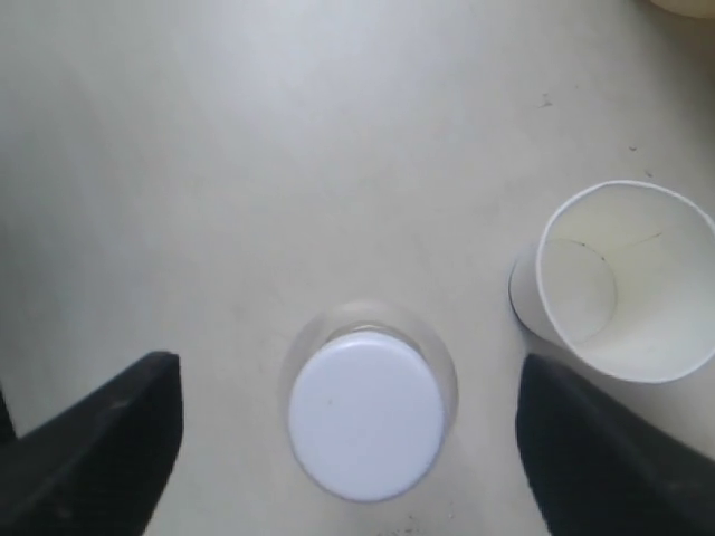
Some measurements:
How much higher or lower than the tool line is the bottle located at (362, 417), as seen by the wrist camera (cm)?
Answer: 1.4 centimeters down
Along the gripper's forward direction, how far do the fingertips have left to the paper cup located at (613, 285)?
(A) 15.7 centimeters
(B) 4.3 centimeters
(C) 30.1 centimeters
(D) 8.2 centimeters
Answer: (A)
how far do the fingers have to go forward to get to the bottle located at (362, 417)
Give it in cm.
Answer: 0.9 centimeters
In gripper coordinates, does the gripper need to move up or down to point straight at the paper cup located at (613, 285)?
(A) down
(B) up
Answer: (A)
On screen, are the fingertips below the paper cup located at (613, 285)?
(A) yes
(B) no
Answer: (A)
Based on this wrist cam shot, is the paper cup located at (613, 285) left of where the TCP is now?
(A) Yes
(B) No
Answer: (B)
